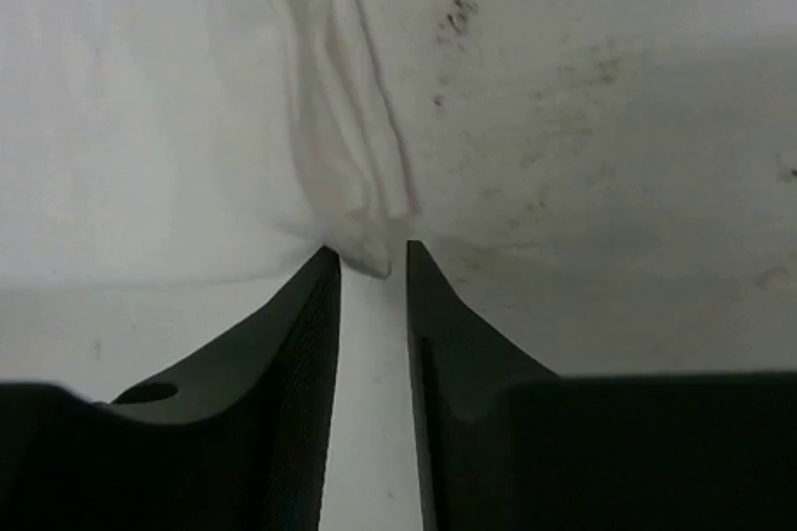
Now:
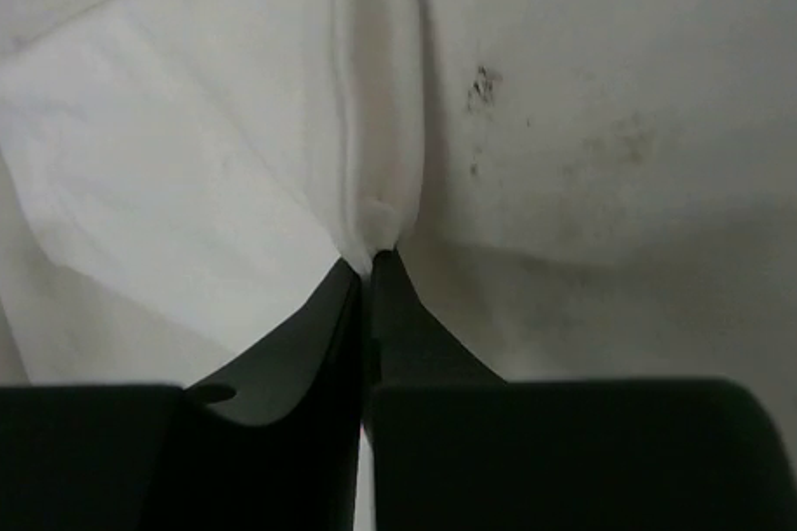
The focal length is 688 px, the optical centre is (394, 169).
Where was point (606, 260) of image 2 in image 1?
[568, 179]
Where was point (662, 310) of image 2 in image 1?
[618, 222]
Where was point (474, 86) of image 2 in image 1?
[447, 17]
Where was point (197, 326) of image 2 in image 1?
[73, 302]
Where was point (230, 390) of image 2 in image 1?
on the gripper
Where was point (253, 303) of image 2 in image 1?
[153, 267]
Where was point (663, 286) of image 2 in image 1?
[622, 198]
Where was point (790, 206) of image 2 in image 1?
[745, 114]
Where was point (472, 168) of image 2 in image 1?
[436, 99]
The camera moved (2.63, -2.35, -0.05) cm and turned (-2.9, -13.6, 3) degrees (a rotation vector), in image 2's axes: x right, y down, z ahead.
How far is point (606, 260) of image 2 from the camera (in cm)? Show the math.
In image 1: (568, 179)
Lens distortion: small
Corrected for the turn = (568, 179) rotated by (2.9, 13.6, -3) degrees = (756, 129)
Parallax in x = 756 - 606 = 150 px
Pixels from centre = 756 - 394 = 362 px
Depth = (focal length * move right - pixels from centre * move ahead) / parallax = (688 * 2.63 - 362 * (-0.05)) / 150 = (1809.44 - (-18.1)) / 150 = 1827.54 / 150 = 12.2 cm
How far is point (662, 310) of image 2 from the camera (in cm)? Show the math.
In image 1: (618, 222)
Lens distortion: small
Corrected for the turn = (618, 222) rotated by (2.9, 13.6, -3) degrees = (819, 173)
Parallax in x = 819 - 662 = 157 px
Pixels from centre = 819 - 394 = 425 px
Depth = (focal length * move right - pixels from centre * move ahead) / parallax = (688 * 2.63 - 425 * (-0.05)) / 157 = (1809.44 - (-21.25)) / 157 = 1830.69 / 157 = 11.7 cm
